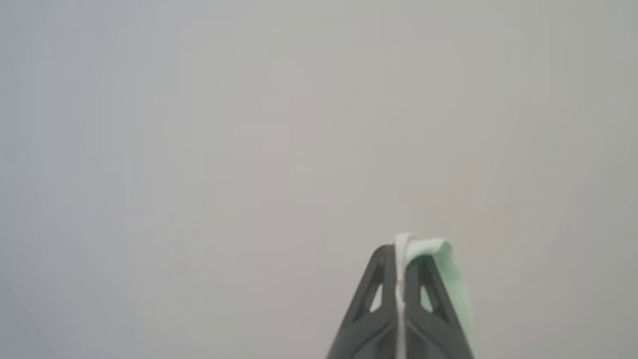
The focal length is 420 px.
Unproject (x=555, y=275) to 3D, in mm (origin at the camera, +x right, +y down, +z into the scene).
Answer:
(268, 110, 442)

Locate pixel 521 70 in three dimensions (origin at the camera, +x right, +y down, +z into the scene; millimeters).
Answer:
(199, -108, 391)

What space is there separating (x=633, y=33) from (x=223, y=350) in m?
0.67

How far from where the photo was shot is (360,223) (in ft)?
1.70

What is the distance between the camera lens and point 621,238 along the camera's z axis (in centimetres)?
40.0

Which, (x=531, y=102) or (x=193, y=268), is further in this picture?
(x=193, y=268)

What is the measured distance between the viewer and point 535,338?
18.91 inches

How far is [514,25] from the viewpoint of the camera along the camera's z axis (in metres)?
0.38

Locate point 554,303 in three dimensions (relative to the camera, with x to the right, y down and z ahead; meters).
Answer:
(0.274, 0.147, 0.455)

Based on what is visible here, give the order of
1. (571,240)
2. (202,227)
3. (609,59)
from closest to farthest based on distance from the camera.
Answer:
(609,59) → (571,240) → (202,227)

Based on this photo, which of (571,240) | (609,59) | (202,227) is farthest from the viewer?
(202,227)

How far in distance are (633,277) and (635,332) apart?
7.5 cm

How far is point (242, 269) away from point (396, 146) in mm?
288

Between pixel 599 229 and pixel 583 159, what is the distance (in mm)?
82

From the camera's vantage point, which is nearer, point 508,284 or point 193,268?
point 508,284

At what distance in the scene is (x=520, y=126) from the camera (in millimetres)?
407

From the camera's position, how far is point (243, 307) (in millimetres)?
637

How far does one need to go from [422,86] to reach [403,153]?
0.257 feet

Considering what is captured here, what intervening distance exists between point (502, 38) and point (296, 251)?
0.36 meters

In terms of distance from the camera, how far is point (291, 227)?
55.7 centimetres

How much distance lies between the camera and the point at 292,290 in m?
0.59

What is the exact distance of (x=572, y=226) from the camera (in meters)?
0.42

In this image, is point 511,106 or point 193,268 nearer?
point 511,106
